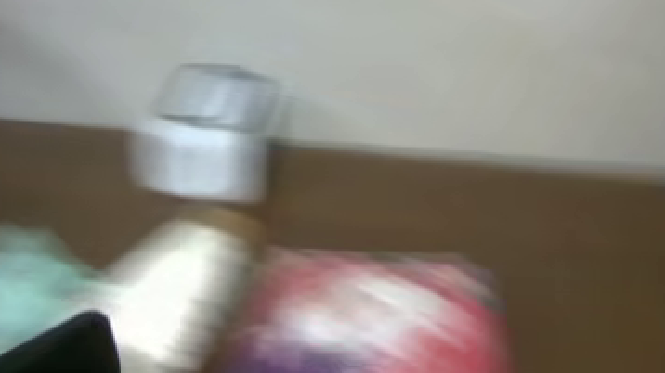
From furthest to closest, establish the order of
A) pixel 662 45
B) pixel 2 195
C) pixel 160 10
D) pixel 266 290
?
1. pixel 160 10
2. pixel 2 195
3. pixel 662 45
4. pixel 266 290

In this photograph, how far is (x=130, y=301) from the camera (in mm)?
369

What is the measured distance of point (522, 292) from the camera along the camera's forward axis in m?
0.431

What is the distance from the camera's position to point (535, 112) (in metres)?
0.598

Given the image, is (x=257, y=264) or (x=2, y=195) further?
(x=2, y=195)

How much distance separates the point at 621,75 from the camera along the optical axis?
1.835ft

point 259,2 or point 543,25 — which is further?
point 259,2

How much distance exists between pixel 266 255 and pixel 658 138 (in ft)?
1.339

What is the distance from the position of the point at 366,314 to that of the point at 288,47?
0.382 meters

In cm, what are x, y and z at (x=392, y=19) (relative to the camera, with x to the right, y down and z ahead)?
(6.1, -16.7, 58.9)

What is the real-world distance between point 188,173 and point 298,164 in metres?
0.116

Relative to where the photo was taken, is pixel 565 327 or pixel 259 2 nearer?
pixel 565 327

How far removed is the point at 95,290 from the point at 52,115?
431 millimetres

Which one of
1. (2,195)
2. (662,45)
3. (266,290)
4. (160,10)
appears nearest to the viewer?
(266,290)

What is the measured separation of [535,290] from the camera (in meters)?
0.432

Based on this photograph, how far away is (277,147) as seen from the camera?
661mm

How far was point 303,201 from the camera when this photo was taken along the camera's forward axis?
556mm

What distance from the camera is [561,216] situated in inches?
20.65

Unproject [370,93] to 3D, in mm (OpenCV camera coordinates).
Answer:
(41, -99, 634)

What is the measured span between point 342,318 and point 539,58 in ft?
1.235

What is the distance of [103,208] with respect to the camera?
21.80 inches

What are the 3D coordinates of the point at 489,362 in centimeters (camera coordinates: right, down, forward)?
(7.8, 8.6, 29.8)

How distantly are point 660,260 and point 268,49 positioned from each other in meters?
0.426
